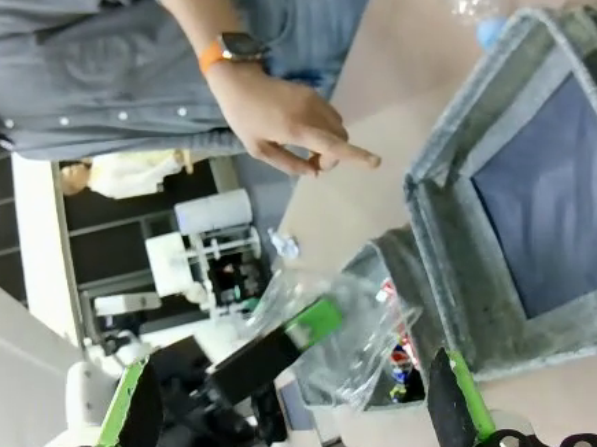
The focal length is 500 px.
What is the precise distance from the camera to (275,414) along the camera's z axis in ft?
8.601

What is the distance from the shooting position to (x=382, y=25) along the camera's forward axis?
608mm

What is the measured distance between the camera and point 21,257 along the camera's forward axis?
20.201ft

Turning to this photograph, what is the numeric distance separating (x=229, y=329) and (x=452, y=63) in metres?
6.197

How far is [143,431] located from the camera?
0.407 feet

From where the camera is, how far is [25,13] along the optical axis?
0.589 meters

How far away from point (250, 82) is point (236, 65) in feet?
0.093

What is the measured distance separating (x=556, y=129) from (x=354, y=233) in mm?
509

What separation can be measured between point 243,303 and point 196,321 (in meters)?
1.275

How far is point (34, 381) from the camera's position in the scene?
3992 millimetres

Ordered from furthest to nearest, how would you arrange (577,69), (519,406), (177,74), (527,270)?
1. (177,74)
2. (519,406)
3. (527,270)
4. (577,69)

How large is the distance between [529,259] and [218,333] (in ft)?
20.409

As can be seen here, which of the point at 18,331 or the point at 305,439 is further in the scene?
the point at 18,331

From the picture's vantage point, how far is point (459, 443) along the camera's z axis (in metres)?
0.109

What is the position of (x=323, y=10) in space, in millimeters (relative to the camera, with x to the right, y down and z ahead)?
(43, -334, 742)

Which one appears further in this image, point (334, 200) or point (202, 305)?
point (202, 305)

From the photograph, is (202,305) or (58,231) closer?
(202,305)

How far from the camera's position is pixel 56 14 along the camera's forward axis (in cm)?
60.8

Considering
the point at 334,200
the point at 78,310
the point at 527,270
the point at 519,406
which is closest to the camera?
the point at 527,270

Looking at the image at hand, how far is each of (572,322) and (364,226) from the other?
0.454m

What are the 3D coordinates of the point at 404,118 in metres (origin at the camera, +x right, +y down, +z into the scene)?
(0.135, -0.132, 0.620)

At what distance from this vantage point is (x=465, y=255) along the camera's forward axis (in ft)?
1.672

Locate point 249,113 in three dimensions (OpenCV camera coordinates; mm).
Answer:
(-49, -112, 501)
